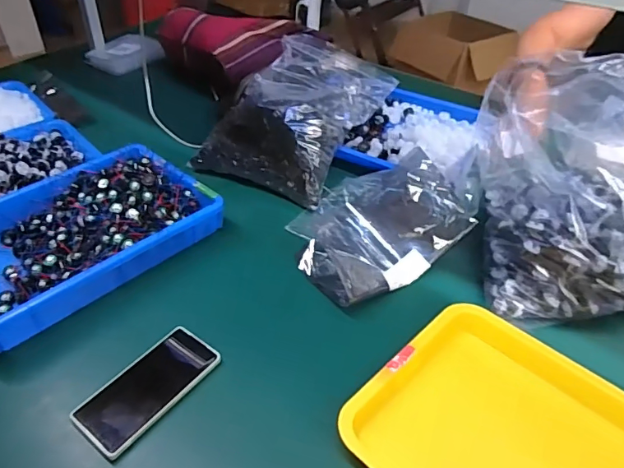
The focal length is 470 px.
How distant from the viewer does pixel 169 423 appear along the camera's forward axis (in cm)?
46.2

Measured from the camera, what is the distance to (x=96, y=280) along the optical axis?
1.775 ft

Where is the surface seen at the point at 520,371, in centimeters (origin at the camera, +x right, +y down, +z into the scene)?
(23.4, 15.8, 55.2)

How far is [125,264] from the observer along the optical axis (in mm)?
566

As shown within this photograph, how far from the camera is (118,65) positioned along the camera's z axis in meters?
1.007

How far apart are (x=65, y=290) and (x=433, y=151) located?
61.1 cm

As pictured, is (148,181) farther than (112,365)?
Yes

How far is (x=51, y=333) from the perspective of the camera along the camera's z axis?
1.710 ft

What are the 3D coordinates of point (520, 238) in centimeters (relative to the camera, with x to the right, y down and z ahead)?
(26.5, 0.9, 63.9)

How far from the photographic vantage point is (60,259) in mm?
566

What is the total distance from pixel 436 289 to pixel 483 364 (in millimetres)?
118

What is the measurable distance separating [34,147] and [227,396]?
528 mm

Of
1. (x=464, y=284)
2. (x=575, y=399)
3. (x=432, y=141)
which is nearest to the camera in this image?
(x=575, y=399)

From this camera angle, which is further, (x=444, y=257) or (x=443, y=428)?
(x=444, y=257)

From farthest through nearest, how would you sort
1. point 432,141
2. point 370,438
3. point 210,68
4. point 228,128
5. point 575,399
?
point 210,68 → point 432,141 → point 228,128 → point 575,399 → point 370,438

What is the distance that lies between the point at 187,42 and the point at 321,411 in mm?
825

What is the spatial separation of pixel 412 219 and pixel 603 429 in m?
0.323

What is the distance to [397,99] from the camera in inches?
38.93

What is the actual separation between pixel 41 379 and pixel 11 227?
238 mm

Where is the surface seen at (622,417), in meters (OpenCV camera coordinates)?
(0.321, 0.193, 0.514)

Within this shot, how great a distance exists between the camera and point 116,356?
506mm

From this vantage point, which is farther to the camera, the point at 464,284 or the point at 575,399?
the point at 464,284

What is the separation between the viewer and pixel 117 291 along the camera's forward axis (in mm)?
572
